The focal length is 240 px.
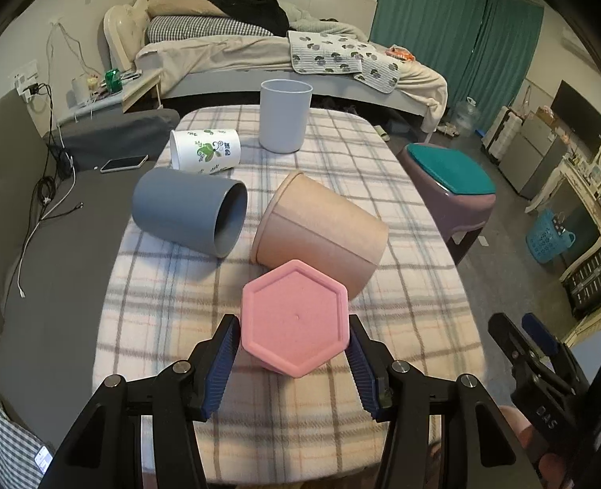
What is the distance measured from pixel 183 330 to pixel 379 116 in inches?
76.23

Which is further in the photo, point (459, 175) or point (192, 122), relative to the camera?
point (459, 175)

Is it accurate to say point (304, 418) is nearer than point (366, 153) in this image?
Yes

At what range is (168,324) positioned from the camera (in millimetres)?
178

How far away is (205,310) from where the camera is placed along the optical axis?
0.632ft

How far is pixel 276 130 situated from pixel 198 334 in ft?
0.907

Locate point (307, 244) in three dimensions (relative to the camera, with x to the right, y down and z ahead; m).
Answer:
(0.005, 0.000, 0.169)

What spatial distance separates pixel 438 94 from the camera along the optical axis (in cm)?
121.6

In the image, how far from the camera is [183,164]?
240 mm

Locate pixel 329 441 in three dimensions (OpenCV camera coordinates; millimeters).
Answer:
(24, 148, 140)

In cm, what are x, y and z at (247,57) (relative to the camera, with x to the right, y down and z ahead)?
(-27.0, -101.9, 101.7)

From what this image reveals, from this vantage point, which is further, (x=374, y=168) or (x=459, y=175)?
(x=459, y=175)

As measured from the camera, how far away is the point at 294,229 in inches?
6.57

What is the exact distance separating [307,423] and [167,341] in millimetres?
130

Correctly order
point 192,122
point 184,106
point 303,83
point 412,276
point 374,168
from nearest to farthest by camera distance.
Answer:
point 412,276, point 303,83, point 374,168, point 192,122, point 184,106

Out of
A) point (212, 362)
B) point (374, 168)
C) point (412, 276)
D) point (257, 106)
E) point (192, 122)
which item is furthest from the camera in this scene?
point (257, 106)

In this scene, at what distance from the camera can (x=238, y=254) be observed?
0.231 meters

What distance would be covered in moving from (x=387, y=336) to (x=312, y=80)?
1.396m

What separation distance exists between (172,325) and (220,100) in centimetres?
154.0

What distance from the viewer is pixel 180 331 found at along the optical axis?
0.579 ft

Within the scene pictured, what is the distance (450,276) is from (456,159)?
1.617 ft

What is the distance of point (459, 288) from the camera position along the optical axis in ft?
0.798

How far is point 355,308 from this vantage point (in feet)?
0.701
